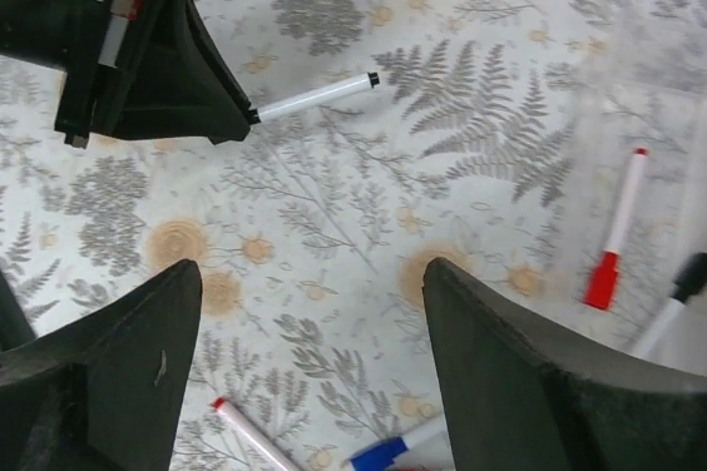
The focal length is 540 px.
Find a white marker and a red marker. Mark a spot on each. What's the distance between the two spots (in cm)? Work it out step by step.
White marker: at (300, 103), depth ~ 33.8 cm
Red marker: at (607, 272), depth ~ 31.9 cm
Difference across the image ~ 21.0 cm
Depth difference = 33.8 - 31.9 = 1.9 cm
Distance = sqrt(difference across the image**2 + depth difference**2) = sqrt(21.0**2 + 1.9**2) = 21.1 cm
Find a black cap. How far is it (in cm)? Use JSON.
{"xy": [702, 266], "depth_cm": 31.3}
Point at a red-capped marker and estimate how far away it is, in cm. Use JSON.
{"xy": [222, 410], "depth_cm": 33.1}
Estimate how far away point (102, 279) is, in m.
0.364
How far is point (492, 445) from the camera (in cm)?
9.2
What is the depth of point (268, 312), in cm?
34.9
